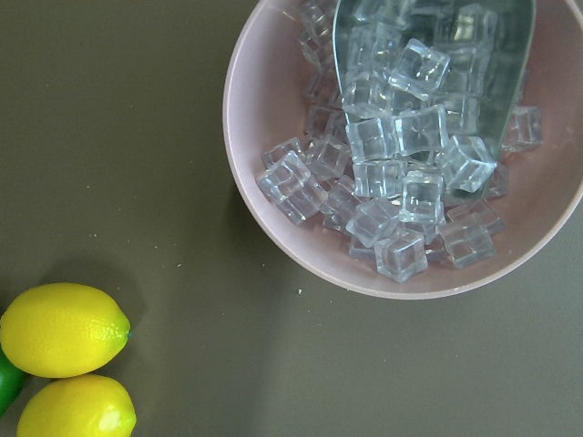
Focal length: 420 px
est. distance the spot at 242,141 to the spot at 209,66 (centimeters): 11.2
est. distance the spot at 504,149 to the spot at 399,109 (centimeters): 8.7
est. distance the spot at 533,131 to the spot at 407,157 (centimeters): 8.8
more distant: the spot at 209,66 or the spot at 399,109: spot at 209,66
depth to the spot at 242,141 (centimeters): 25.2
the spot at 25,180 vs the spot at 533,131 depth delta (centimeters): 8.7
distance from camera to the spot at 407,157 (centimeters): 24.1
